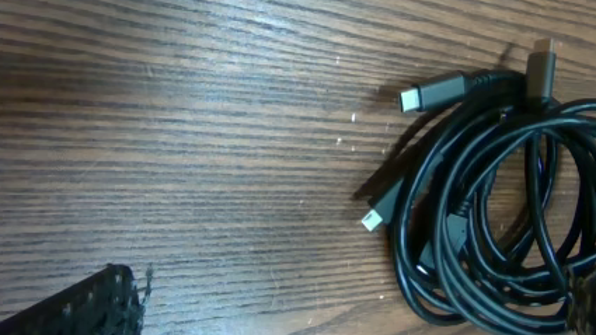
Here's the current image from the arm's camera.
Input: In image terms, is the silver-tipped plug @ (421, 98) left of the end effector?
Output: no
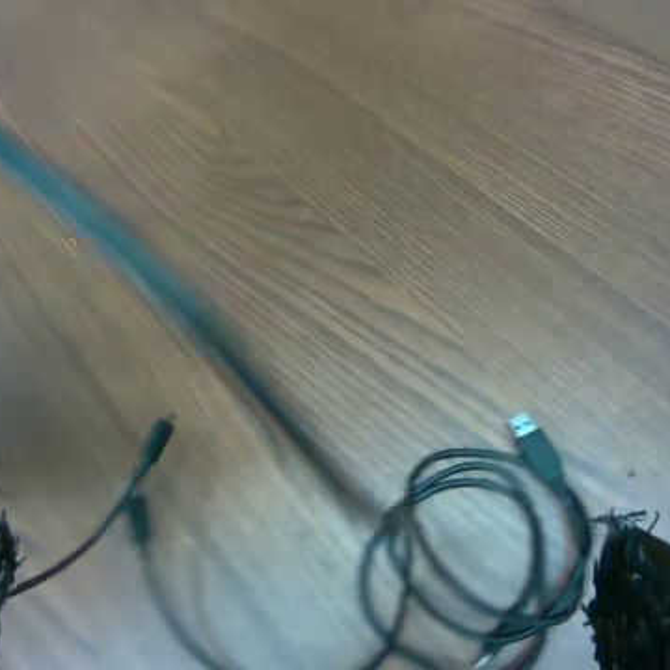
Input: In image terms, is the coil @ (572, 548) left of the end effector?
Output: no
